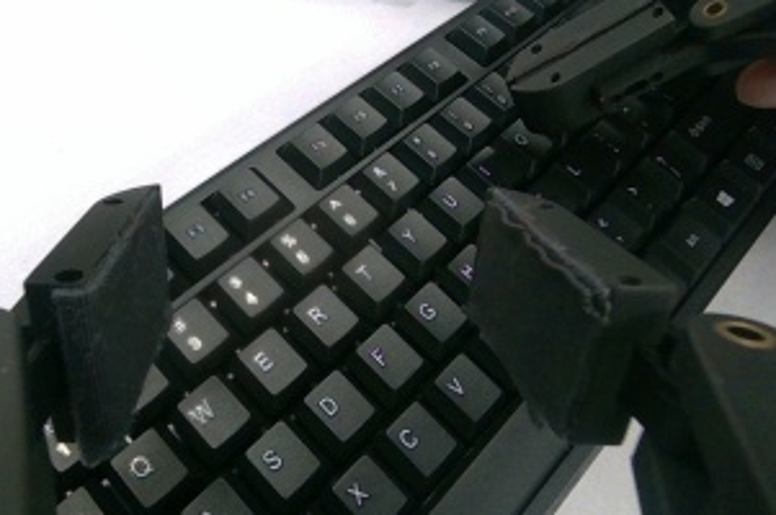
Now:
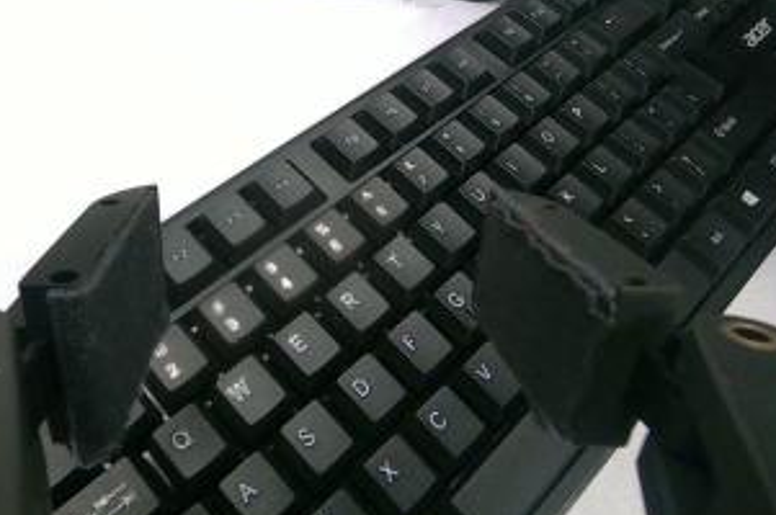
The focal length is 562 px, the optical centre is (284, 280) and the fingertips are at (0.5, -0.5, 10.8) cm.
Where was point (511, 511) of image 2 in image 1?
out of view
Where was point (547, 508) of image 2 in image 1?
out of view
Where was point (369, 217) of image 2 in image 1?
[338, 227]
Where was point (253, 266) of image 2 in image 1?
[217, 281]
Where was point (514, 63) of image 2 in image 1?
[486, 63]
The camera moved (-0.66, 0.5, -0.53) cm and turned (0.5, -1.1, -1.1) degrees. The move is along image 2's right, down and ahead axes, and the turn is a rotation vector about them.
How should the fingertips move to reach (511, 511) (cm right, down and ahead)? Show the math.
Same point in image 1: out of view, so can't triangulate
Depth ≈ 13.3 cm
Right of the camera = (x - centre x) · depth / focal length = (511 - 284) · 13.3 / 562 = 5.4 cm
Down from the camera = (y - centre y) · depth / focal length = (511 - 280) · 13.3 / 562 = 5.5 cm
Offset = (right, down, depth) - fingertips = (5.4, 5.5, 13.3) - (0.5, -0.5, 10.8) = (4.9, 6.0, 2.5) cm
If I closed now, would that point be between the fingertips? no
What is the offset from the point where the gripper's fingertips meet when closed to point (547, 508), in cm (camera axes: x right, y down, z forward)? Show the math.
Same point in image 1: out of view, so can't triangulate
Depth ≈ 13.7 cm
Right of the camera = (x - centre x) · depth / focal length = (547 - 284) · 13.7 / 562 = 6.4 cm
Down from the camera = (y - centre y) · depth / focal length = (508 - 280) · 13.7 / 562 = 5.6 cm
Offset = (right, down, depth) - fingertips = (6.4, 5.6, 13.7) - (0.5, -0.5, 10.8) = (5.9, 6.1, 2.9) cm
If I closed now, would that point be between the fingertips? no
